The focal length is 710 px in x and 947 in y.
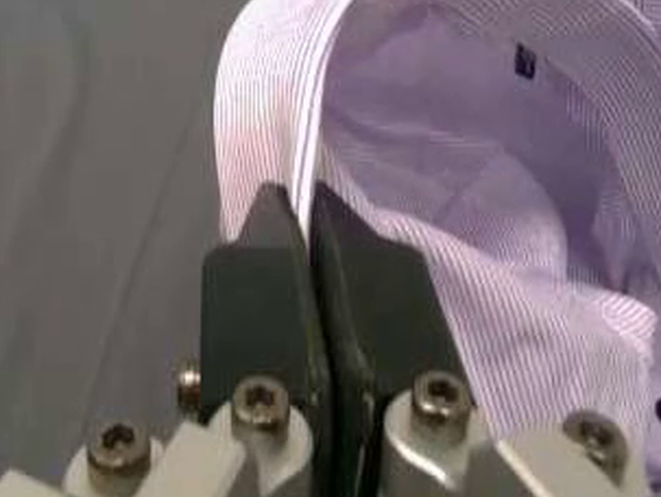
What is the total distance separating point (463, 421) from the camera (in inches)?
3.69

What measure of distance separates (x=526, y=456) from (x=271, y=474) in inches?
1.15

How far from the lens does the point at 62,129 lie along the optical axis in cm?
40.0

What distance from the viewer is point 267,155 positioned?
165 mm

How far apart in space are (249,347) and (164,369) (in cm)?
22.9

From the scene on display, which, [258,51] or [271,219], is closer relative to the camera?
[271,219]

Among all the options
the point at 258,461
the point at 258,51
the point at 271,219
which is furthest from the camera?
the point at 258,51

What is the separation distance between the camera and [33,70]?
428 millimetres

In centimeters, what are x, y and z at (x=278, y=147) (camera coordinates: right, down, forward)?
(-1.2, -1.7, 16.1)

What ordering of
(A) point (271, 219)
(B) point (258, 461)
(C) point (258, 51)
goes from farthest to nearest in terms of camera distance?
(C) point (258, 51)
(A) point (271, 219)
(B) point (258, 461)

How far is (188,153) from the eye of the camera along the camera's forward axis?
1.371 feet

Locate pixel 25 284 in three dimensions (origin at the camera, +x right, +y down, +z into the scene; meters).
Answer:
(-0.147, 0.013, 0.325)

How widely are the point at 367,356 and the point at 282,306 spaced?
16 millimetres

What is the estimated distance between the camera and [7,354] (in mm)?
299

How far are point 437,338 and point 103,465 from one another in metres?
0.05

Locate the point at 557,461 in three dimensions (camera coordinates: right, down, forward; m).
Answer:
(0.024, 0.017, 0.081)

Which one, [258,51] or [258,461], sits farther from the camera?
[258,51]

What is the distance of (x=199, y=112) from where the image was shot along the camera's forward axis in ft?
1.47

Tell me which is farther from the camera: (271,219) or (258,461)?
(271,219)

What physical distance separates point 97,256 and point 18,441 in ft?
0.30

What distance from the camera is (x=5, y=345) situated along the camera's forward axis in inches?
11.87

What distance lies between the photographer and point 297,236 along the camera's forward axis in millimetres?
126

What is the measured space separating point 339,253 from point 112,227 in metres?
0.27
